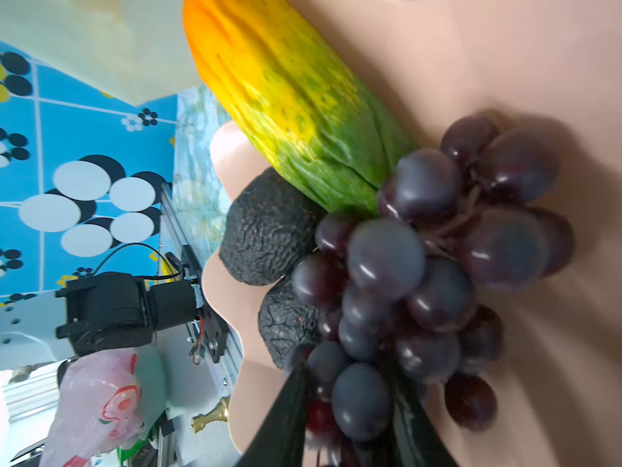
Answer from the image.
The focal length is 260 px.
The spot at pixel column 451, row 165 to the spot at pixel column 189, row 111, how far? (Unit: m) 0.479 meters
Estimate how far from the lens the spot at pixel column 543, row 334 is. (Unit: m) 0.068 meters
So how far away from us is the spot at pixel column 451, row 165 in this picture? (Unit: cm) 6.1 centimeters
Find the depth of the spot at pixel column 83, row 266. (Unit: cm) 64.7 centimeters
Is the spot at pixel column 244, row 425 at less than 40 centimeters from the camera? yes
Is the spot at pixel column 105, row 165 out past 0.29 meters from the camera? yes
